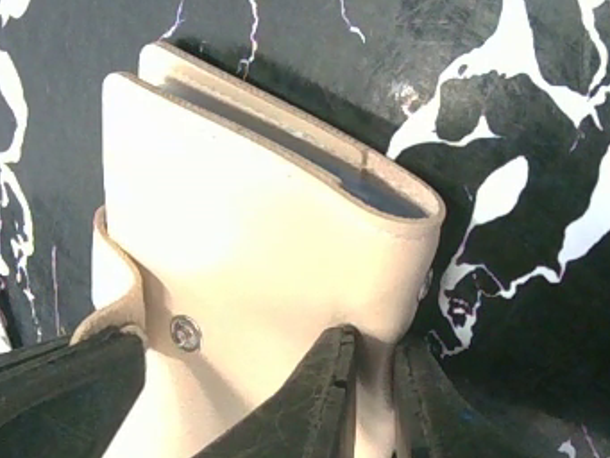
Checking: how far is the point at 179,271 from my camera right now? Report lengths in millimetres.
It's about 164 millimetres away.
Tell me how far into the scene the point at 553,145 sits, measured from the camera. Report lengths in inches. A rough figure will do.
Roughly 5 inches.
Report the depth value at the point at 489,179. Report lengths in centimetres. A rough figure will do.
Depth: 13 centimetres.
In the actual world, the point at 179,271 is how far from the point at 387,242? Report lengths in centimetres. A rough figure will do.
Best guess: 5 centimetres.
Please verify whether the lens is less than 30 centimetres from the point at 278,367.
Yes.
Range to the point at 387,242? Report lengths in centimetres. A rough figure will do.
It's roughly 13 centimetres from the lens.
